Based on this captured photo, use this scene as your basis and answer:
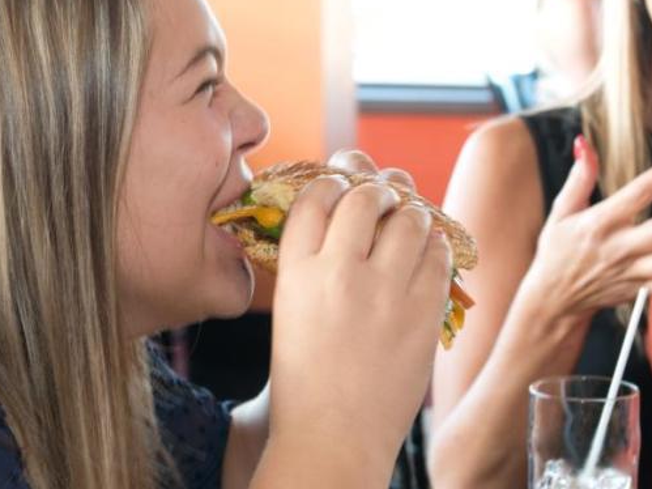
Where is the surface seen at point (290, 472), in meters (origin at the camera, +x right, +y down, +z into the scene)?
(-0.02, 0.15, 1.04)

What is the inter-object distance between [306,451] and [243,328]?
178 cm

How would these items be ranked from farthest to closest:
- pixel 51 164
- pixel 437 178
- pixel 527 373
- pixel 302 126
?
pixel 437 178 > pixel 302 126 > pixel 527 373 > pixel 51 164

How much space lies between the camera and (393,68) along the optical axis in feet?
23.2

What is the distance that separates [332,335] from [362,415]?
59 mm

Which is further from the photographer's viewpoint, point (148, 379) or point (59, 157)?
point (148, 379)

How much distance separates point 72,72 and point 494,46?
235 inches

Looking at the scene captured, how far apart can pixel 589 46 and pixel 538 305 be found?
7.85 ft

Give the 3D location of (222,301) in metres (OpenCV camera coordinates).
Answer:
(-0.08, 0.04, 1.25)

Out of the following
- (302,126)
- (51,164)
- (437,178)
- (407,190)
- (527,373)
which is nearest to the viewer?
(51,164)

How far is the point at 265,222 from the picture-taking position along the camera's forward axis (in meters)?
1.29

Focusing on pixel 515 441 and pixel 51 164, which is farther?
pixel 515 441

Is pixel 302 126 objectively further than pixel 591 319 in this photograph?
Yes

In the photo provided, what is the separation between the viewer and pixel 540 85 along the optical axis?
180 inches

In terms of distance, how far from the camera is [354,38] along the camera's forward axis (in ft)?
20.6

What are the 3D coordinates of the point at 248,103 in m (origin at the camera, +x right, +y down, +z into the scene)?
(-0.06, -0.11, 1.29)

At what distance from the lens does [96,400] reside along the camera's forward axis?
1.16m

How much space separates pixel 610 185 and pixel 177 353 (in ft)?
10.4

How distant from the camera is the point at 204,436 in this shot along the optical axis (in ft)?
5.08

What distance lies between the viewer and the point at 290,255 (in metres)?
1.13

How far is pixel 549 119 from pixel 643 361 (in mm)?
361

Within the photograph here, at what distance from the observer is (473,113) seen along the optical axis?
22.4 feet

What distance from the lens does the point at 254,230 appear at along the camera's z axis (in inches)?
51.1
